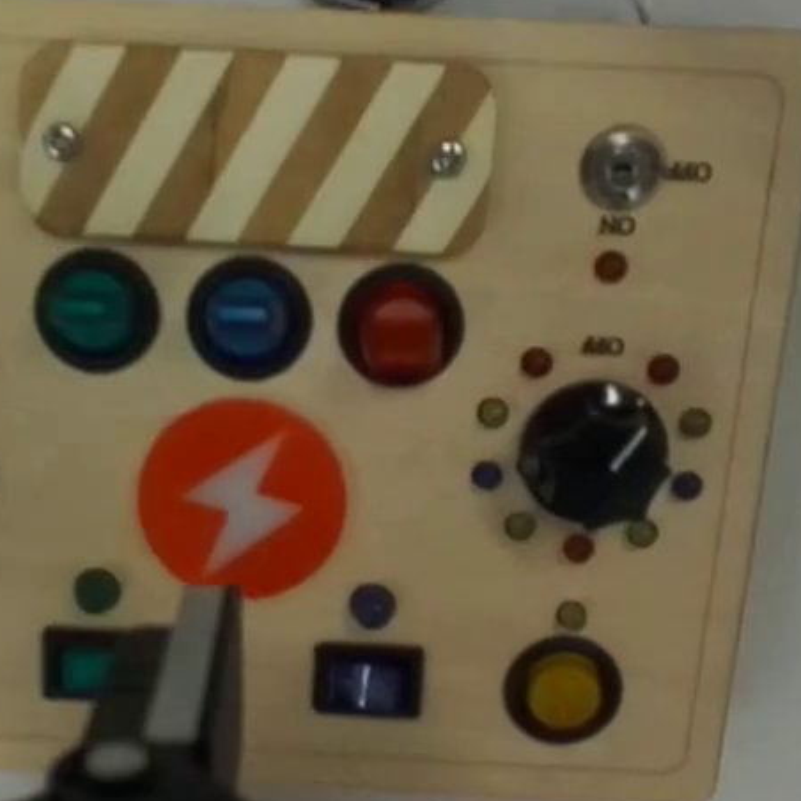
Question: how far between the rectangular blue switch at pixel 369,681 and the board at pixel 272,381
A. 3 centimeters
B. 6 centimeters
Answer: B

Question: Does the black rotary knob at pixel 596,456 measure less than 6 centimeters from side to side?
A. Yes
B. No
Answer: A

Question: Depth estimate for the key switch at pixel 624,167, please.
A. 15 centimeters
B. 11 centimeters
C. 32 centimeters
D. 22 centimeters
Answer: D

